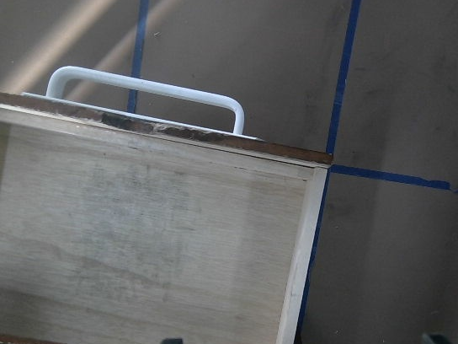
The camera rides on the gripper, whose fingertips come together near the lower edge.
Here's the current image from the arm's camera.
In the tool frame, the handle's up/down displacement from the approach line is 15cm up.
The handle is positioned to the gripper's left.
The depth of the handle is 32cm.
